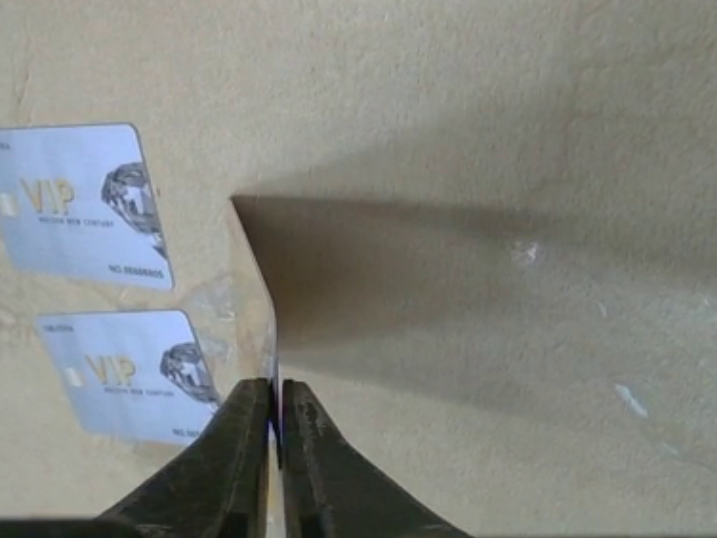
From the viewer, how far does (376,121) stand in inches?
6.94

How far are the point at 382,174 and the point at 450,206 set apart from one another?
18 mm

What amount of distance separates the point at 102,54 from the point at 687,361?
16.9 centimetres

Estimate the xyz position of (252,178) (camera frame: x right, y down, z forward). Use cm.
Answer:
(-2.9, -2.4, 20.1)

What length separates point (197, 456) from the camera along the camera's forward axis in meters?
0.10

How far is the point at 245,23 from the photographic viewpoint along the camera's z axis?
18.3 centimetres

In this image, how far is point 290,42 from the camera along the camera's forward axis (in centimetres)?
17.9

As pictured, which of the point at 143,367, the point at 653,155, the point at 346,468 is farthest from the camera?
the point at 143,367

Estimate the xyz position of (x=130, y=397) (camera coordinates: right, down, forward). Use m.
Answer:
(-0.085, 0.048, 0.271)

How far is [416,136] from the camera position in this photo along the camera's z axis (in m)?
0.17

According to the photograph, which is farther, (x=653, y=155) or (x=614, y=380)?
(x=614, y=380)

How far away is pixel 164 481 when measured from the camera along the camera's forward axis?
8.9cm

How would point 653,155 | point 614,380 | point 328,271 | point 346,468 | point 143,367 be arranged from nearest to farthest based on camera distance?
point 346,468, point 653,155, point 614,380, point 328,271, point 143,367

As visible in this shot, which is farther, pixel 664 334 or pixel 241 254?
pixel 241 254

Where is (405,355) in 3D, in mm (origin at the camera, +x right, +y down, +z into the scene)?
(12, 23, 200)

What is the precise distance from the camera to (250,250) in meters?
0.20

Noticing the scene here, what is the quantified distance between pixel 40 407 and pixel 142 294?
10.4 centimetres

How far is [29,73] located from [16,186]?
0.147 ft

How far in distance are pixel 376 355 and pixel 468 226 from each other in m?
0.05

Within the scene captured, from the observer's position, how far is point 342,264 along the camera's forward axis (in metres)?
0.20

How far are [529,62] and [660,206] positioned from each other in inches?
1.52

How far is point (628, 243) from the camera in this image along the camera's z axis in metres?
0.16

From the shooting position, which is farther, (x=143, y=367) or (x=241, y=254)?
(x=143, y=367)
